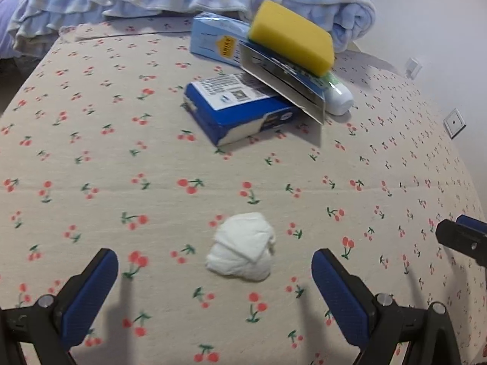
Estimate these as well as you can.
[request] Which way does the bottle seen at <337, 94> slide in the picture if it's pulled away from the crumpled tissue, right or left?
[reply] right
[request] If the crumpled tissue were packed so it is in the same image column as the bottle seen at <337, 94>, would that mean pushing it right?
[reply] yes
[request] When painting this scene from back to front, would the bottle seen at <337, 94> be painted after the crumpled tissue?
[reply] no
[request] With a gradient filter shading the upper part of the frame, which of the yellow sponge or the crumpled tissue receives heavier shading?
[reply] the yellow sponge
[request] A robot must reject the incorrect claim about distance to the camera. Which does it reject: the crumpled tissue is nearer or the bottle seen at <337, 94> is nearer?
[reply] the bottle is nearer
